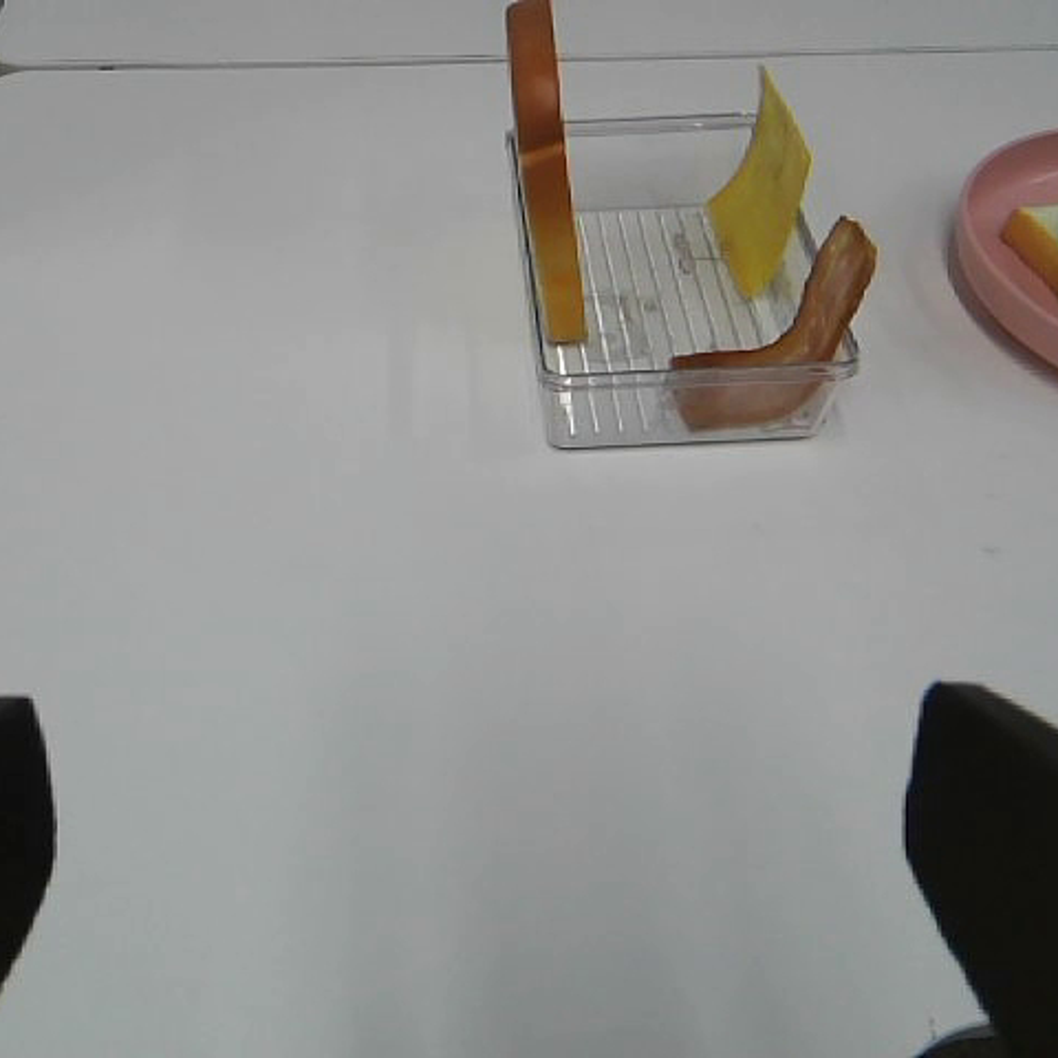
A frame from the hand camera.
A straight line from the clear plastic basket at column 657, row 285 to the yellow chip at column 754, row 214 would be 5.9 cm long.
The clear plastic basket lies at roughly 55.5 cm from the camera.
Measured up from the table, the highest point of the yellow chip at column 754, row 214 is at 7.1 cm.
